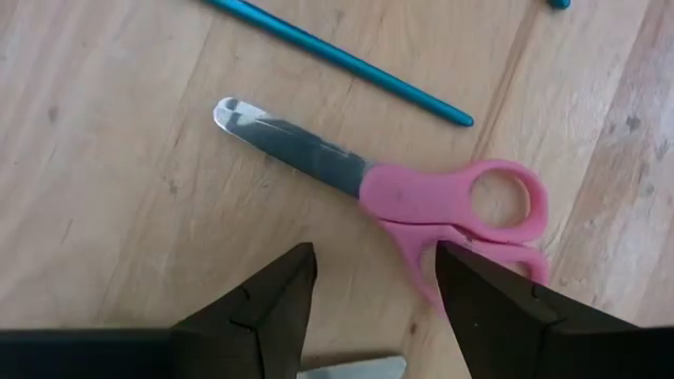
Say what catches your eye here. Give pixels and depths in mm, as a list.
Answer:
- pink-handled scissors (422,195): 108 mm
- teal paintbrush (337,58): 104 mm

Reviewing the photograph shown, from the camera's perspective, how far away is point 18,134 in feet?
0.29

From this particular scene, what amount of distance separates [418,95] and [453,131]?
1.8 cm

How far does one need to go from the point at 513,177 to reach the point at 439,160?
0.03m

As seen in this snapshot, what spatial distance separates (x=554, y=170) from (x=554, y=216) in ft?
0.06

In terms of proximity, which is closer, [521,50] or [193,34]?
[193,34]

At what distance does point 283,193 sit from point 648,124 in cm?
14.3

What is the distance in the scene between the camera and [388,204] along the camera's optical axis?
106mm

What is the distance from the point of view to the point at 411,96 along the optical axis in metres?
0.11

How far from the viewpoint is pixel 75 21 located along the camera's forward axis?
0.298ft

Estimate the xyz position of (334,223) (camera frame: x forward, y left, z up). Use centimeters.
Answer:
(10.9, 0.2, -1.0)

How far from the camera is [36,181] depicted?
0.300ft

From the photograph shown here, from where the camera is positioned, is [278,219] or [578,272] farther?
[578,272]

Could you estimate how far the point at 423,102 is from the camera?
0.362ft

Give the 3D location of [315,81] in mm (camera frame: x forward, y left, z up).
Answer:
(105, 8, 34)

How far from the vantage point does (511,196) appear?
122mm

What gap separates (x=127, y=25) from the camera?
0.306 ft
